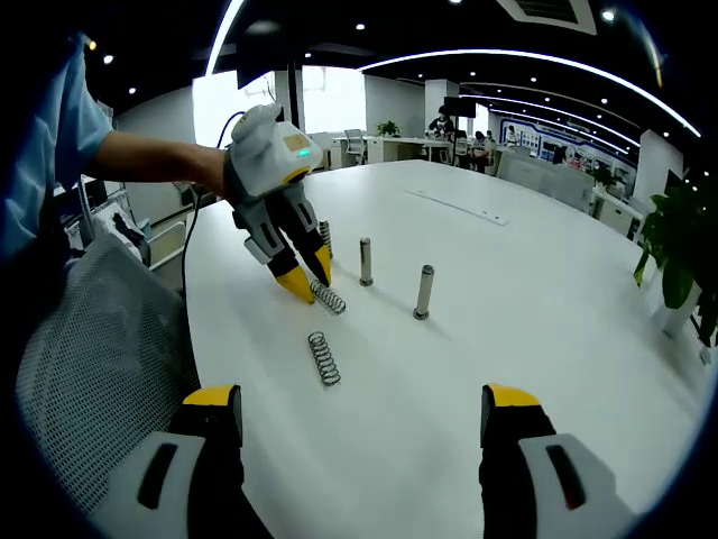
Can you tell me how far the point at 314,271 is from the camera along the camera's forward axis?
0.271 metres

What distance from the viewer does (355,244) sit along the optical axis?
0.372 m

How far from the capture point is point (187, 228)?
502 millimetres

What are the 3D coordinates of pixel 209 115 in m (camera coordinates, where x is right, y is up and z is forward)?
(-2.690, 2.860, 2.736)

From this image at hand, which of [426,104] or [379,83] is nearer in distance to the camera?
[379,83]

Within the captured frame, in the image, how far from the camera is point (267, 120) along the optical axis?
0.459ft

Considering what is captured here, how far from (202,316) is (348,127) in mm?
5302

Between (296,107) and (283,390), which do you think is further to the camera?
(296,107)

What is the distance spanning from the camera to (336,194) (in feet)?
2.013

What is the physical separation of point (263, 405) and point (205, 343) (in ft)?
0.350

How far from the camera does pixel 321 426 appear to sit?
14.8cm

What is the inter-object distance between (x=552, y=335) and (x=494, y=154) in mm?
4868

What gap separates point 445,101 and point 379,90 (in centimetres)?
246.9

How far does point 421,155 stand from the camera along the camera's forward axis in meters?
3.729

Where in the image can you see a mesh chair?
(79, 372)

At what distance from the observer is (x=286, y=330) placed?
22.7 cm

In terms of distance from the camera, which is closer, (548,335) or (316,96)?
(548,335)

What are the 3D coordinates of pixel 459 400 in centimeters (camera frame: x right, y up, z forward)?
(7.7, -9.7, 16.0)
